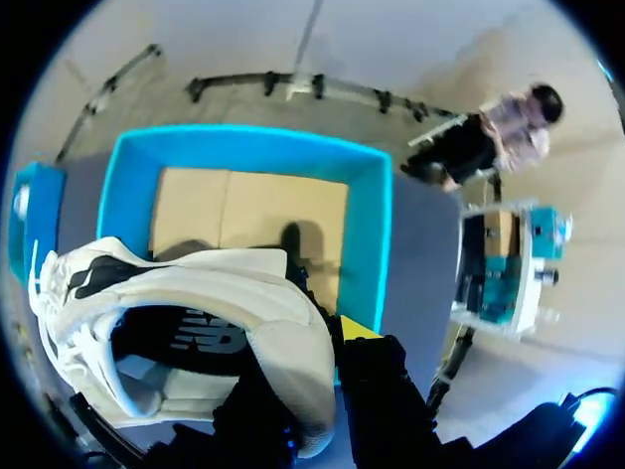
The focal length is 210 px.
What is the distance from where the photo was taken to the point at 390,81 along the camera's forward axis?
1079mm

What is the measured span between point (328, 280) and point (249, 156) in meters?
0.238

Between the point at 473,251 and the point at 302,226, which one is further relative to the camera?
the point at 473,251

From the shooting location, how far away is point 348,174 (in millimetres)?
319

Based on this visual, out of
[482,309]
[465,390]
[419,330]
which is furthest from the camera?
[465,390]

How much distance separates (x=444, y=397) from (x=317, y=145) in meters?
2.171

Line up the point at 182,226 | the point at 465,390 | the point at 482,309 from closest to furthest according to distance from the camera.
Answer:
the point at 182,226 → the point at 482,309 → the point at 465,390

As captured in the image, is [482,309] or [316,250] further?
[482,309]

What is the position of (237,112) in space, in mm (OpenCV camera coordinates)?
(-475, -759, 1089)

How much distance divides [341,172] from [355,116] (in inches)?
46.92

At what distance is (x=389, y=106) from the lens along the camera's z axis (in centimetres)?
125.5

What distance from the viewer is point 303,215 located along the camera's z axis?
352mm

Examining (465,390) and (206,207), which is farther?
(465,390)

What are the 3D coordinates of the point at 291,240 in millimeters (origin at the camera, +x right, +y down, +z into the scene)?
(-35, 11, 346)

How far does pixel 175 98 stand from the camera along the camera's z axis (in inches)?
39.32

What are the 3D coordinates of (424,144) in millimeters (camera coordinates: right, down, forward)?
(848, -701, 1332)

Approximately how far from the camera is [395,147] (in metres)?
1.290

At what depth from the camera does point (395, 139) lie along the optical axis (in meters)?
1.299

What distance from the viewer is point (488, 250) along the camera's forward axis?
94.2 centimetres

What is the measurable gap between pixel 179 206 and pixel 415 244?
465 millimetres

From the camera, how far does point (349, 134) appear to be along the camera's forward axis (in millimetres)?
1221

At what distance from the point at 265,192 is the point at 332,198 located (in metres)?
0.116

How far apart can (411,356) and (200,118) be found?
1538mm
